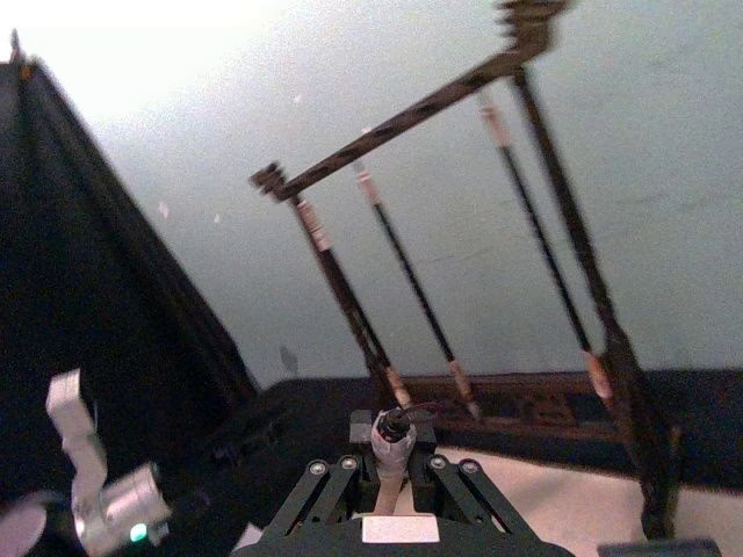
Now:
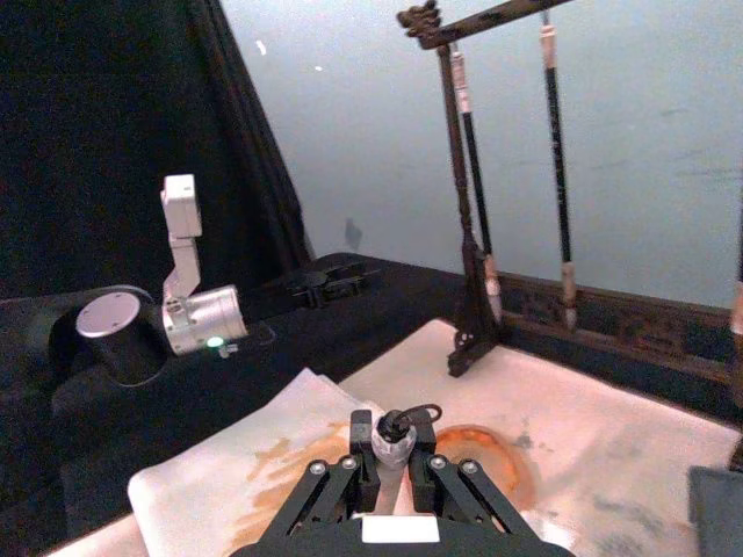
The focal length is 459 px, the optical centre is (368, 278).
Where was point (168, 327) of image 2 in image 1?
[82, 534]
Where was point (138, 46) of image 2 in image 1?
[42, 236]
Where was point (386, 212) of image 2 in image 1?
[311, 333]
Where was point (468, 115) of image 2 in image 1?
[328, 251]
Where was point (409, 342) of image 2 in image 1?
hidden
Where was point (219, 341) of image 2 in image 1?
[143, 529]
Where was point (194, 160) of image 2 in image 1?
[117, 327]
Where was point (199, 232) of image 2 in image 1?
[93, 428]
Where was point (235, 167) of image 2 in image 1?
[160, 323]
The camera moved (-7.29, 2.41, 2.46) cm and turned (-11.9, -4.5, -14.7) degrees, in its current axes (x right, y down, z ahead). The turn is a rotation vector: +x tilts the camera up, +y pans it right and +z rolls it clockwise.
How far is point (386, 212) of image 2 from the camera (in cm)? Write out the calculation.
Same point in image 1: (311, 333)
Lens distortion: small
Without the rotation = (311, 333) rotated by (11.9, 4.5, 14.7) degrees = (347, 227)
Parallax in x = 347 - 386 = -39 px
Pixels from centre = 347 - 368 = -21 px
Depth = (focal length * move right - pixels from centre * move ahead) / parallax = (459 * (-7.29) - (-21) * 2.46) / (-39) = (-3346.11 - (-51.66)) / (-39) = -3294.45 / (-39) = 84.5 cm
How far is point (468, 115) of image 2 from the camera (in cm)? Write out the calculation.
Same point in image 1: (328, 251)
Lens distortion: small
Without the rotation = (328, 251) rotated by (11.9, 4.5, 14.7) degrees = (384, 149)
Parallax in x = 384 - 468 = -84 px
Pixels from centre = 384 - 368 = 16 px
Depth = (focal length * move right - pixels from centre * move ahead) / parallax = (459 * (-7.29) - 16 * 2.46) / (-84) = (-3346.11 - 39.36) / (-84) = -3385.47 / (-84) = 40.3 cm
